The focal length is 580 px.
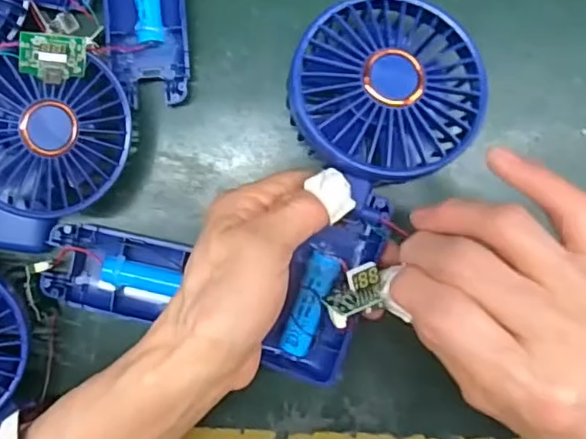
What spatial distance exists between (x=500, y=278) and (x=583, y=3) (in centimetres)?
18.0

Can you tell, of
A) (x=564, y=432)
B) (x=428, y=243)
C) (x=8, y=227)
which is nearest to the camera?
(x=564, y=432)

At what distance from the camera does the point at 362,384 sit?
1.056 ft

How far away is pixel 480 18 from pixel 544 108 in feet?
0.186

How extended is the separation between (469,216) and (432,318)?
4.0 cm

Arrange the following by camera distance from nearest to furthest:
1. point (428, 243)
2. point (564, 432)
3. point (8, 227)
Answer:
point (564, 432)
point (428, 243)
point (8, 227)

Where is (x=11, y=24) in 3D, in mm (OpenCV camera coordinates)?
(-151, -104, 283)

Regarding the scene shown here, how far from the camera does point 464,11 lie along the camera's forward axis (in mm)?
314

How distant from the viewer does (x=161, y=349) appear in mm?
238

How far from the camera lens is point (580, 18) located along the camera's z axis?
31.8cm

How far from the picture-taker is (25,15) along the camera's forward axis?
0.289 m

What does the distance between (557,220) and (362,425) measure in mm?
152

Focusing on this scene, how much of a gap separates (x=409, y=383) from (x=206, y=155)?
15.6cm

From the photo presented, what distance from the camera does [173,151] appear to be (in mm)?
319

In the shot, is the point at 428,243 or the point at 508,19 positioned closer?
the point at 428,243

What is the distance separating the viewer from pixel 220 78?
12.39 inches

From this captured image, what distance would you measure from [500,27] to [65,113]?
0.749 ft

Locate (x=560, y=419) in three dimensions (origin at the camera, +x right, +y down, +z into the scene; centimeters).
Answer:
(8.4, 6.3, 21.5)

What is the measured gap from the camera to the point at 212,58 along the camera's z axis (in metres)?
0.315

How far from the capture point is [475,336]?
220mm

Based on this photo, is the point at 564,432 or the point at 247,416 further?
the point at 247,416

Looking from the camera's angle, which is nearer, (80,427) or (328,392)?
(80,427)

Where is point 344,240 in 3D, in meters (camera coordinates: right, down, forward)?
(0.022, 0.009, 0.286)
